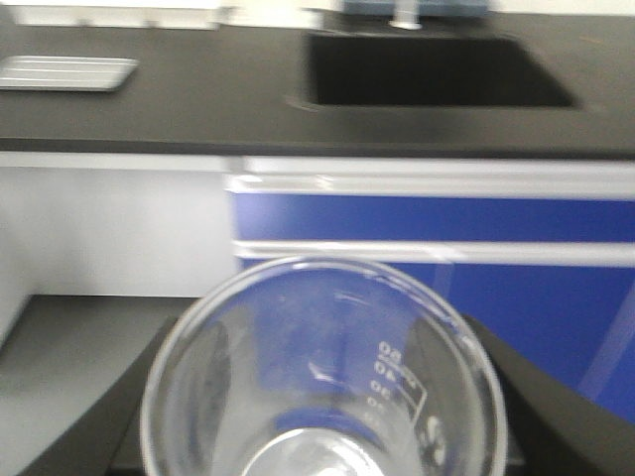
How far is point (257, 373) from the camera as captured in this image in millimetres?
120

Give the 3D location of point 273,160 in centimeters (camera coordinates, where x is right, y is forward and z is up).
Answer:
(-6.9, 75.5, 9.6)

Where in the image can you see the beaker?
(322, 377)

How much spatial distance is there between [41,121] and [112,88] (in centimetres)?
14.9

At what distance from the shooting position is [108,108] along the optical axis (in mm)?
843

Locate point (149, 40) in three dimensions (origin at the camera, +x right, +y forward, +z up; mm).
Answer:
(-382, 1126, 414)

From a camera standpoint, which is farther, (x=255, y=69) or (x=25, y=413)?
(x=25, y=413)

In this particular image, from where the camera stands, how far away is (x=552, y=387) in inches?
3.49

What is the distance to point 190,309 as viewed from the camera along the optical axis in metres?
0.110

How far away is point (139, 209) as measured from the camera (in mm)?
1344

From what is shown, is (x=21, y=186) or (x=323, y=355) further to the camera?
(x=21, y=186)

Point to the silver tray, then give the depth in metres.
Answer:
(64,72), 0.952 metres

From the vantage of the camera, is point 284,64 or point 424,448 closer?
point 424,448

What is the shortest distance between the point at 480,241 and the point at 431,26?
633 mm

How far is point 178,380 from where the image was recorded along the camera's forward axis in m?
0.097

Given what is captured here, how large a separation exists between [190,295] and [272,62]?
80.3 centimetres

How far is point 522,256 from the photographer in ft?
2.783

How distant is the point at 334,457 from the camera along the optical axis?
12.0 cm

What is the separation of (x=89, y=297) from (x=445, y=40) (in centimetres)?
123.2
